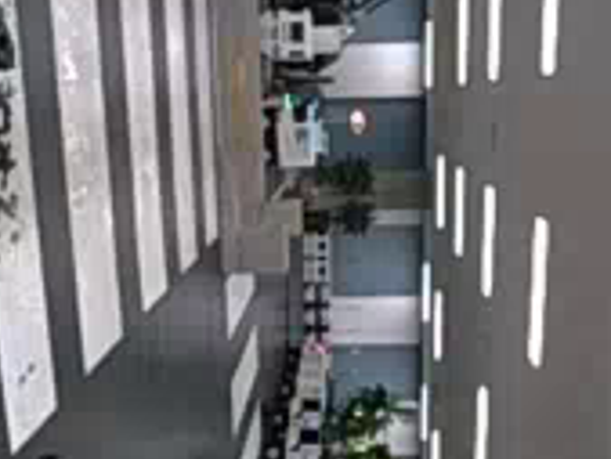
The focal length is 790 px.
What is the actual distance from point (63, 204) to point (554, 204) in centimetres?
406.9

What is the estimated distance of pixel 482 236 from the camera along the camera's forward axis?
887.6 cm

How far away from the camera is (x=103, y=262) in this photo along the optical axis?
11.295ft

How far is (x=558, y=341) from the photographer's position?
18.992 ft

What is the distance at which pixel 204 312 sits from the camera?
18.518 feet

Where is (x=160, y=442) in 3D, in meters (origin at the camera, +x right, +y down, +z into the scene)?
(-0.819, 1.215, 4.366)

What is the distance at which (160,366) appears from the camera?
14.472 feet

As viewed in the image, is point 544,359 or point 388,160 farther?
point 388,160

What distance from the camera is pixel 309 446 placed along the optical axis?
931.4cm

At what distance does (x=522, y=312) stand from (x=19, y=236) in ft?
17.088

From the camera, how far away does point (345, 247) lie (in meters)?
13.006

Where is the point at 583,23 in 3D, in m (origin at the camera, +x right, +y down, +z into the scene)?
(1.857, -1.366, 5.344)

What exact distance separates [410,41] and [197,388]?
8560 mm

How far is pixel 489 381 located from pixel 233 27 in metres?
4.397

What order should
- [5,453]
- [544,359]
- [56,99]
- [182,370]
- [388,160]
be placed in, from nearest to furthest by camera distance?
[5,453], [56,99], [182,370], [544,359], [388,160]

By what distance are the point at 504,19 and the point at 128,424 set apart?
19.172ft

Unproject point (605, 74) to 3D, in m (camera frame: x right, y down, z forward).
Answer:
(1.837, -0.944, 4.881)

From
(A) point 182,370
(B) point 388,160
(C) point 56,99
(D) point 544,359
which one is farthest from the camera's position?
(B) point 388,160

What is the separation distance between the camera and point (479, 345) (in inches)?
347.48

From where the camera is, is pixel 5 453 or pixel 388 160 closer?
pixel 5 453

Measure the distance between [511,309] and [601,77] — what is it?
2.902 m

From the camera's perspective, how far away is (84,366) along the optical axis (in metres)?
3.157

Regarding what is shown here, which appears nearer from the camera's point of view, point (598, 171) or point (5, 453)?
point (5, 453)
